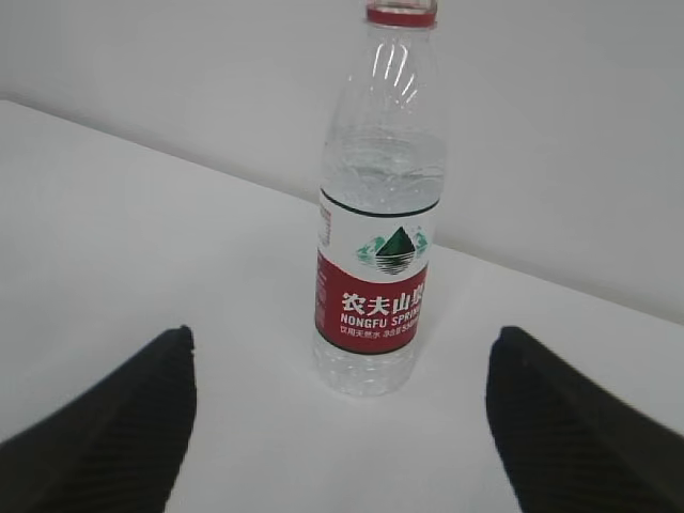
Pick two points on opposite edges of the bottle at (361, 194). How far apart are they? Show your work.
Real size ~ 6.0 cm
Endpoints: (319, 191), (438, 201)
Size in pixels = sqrt((438 - 319)**2 + (201 - 191)**2) = 119 px
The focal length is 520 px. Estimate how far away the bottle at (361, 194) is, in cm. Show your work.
Distance from the camera = focal length * real size / size in pixels = 520 * 6.0 / 119 = 26.2 cm
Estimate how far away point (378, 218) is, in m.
0.25
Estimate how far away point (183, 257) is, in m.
0.43
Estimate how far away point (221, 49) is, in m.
0.52
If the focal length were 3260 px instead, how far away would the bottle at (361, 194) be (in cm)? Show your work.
Distance from the camera = focal length * real size / size in pixels = 3260 * 6.0 / 119 = 164.4 cm
